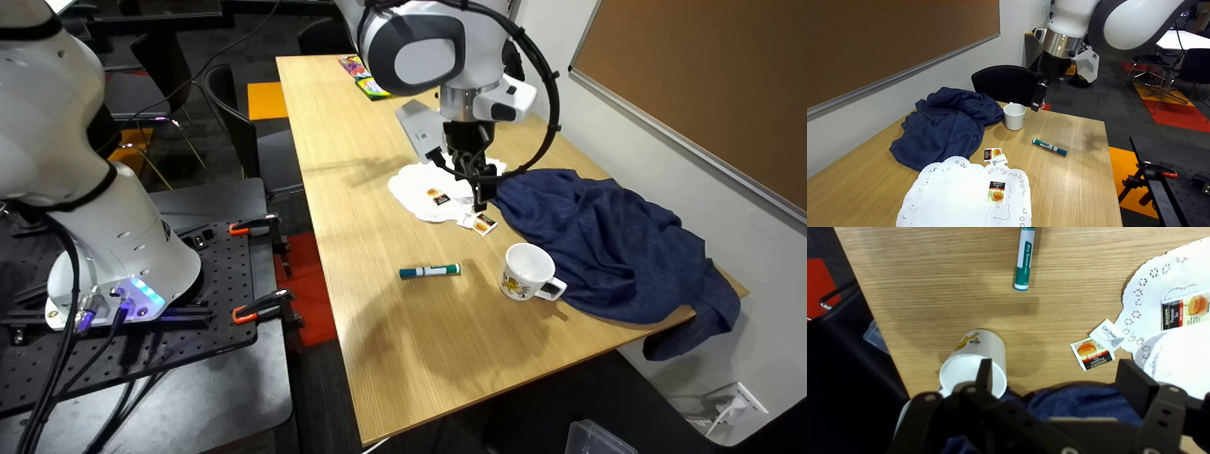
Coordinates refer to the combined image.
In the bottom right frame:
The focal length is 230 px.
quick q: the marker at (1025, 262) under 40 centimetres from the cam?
yes
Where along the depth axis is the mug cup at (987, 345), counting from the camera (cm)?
33.3 centimetres
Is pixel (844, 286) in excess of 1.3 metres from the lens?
no
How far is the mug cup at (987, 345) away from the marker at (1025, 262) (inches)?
4.9 inches
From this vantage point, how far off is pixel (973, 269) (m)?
0.328 metres
